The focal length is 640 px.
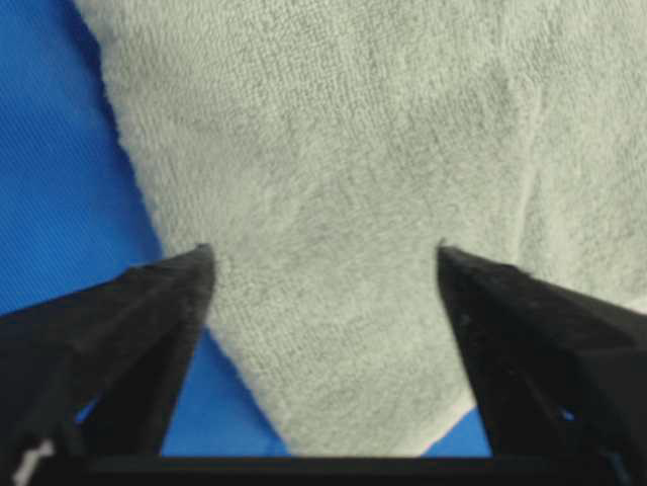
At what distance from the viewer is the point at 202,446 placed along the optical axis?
8.76 inches

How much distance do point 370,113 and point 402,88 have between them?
0.045ft

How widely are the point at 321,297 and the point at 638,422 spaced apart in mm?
129

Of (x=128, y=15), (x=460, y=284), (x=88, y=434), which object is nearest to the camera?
(x=88, y=434)

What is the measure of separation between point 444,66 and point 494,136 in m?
0.03

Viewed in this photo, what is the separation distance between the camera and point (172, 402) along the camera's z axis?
13.3 centimetres

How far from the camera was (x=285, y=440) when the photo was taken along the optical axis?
0.678 ft

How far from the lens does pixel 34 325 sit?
98 millimetres

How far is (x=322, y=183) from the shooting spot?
0.665 ft

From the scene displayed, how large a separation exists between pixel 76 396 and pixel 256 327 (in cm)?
10.8

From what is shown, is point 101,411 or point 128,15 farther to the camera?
point 128,15

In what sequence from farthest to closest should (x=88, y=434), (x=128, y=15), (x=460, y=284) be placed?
1. (x=128, y=15)
2. (x=460, y=284)
3. (x=88, y=434)

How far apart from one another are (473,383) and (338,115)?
101 millimetres

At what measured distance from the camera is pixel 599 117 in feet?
0.76

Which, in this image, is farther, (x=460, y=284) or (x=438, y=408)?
(x=438, y=408)

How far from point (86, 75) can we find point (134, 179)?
0.109ft

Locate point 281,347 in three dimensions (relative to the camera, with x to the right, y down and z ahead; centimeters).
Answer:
(-1.0, 3.4, 19.9)

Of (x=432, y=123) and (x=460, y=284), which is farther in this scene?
(x=432, y=123)

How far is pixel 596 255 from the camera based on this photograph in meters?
0.24

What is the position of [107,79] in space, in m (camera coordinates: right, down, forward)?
(-0.058, -0.045, 0.182)

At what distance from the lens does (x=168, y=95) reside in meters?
0.19

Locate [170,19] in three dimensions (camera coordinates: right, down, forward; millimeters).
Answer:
(-41, -63, 184)

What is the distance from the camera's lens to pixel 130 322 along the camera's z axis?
10.5 cm
